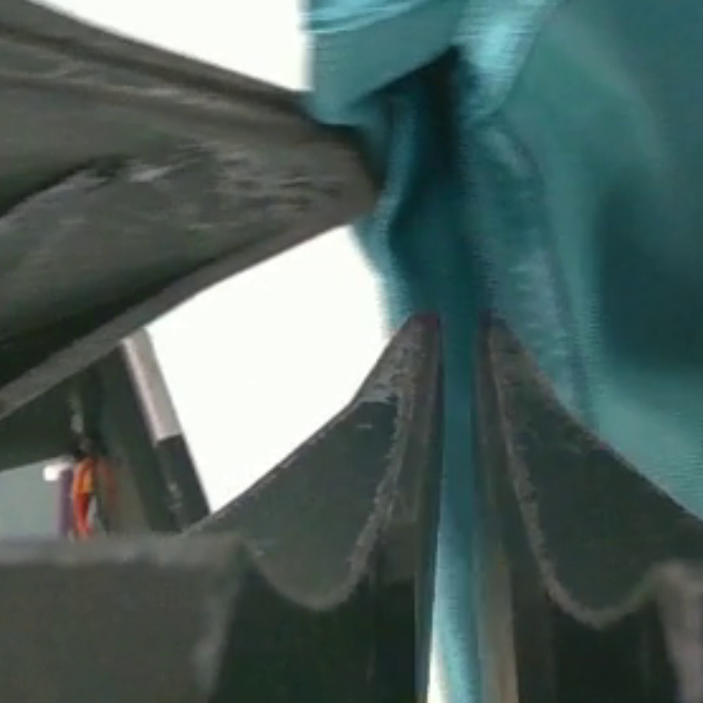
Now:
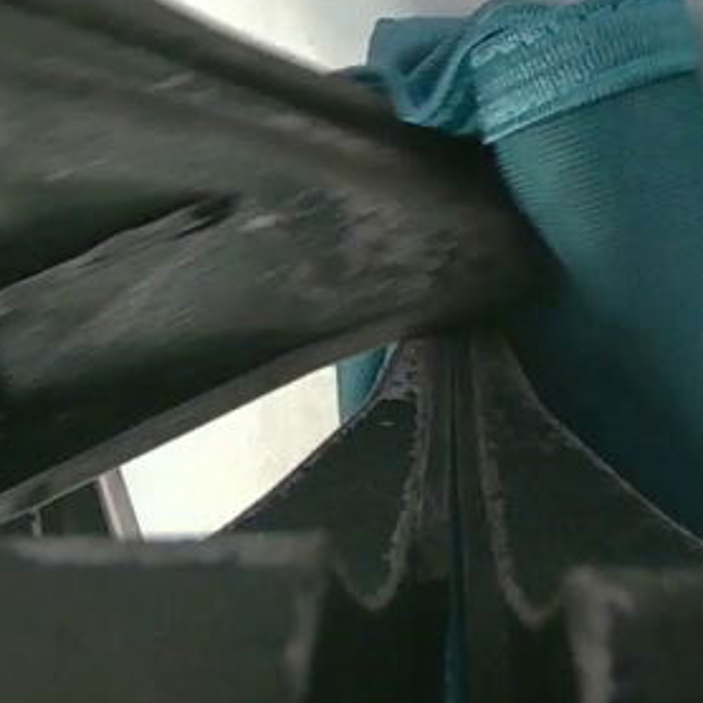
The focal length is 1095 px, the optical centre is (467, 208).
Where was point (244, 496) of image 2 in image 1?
[283, 358]
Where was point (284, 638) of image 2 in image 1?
on the gripper
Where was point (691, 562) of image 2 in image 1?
on the gripper
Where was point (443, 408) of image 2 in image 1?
on the gripper
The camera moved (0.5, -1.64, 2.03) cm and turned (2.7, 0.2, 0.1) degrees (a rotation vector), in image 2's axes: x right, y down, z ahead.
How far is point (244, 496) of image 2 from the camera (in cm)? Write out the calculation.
Same point in image 1: (283, 358)
Lens distortion: small
With the camera's turn undone = (283, 358) rotated by (-2.7, -0.2, -0.1) degrees = (278, 411)
Parallax in y = 411 − 496 = -85 px
Pixels from centre = 411 − 208 = 203 px
Depth = (focal length × move down − pixels from centre × move ahead) / parallax = (1095 × (-1.64) − 203 × 2.03) / (-85) = (-1795.8 − 412.09) / (-85) = -2207.89 / (-85) = 26.0 cm
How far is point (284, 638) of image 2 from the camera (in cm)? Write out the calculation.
Same point in image 1: it moves with the camera, so can't triangulate
Depth ≈ 3.1 cm
